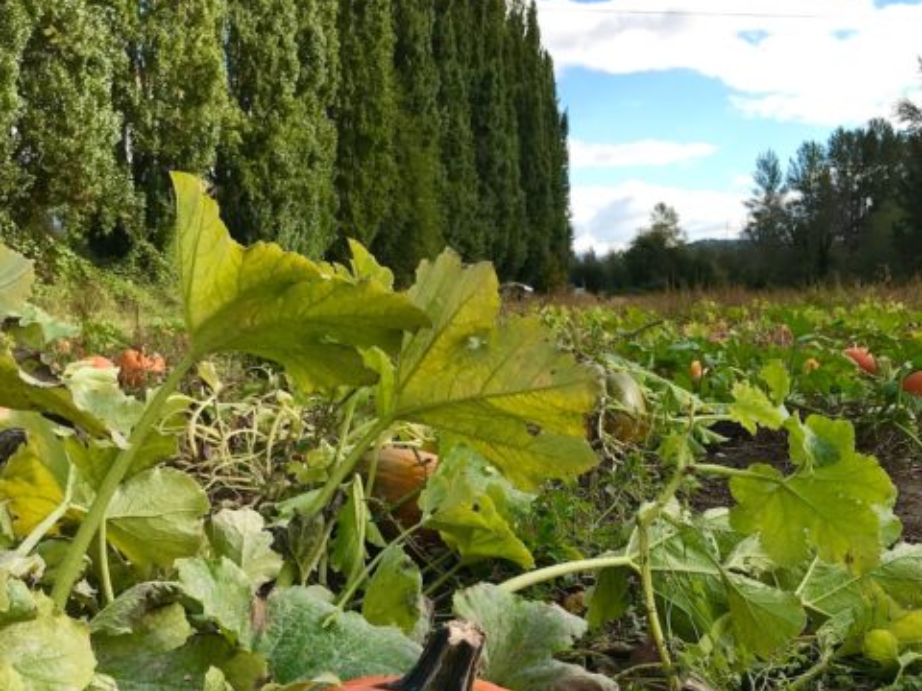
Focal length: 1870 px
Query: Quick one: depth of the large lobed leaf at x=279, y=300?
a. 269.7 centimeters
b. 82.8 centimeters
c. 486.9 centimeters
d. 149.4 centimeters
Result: d
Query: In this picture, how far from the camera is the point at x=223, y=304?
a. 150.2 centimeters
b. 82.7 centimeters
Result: a
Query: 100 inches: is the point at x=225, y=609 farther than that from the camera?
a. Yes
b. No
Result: b
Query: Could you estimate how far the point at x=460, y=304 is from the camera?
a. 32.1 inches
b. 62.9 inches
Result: b
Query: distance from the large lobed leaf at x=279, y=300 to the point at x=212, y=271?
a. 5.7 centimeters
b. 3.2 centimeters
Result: a
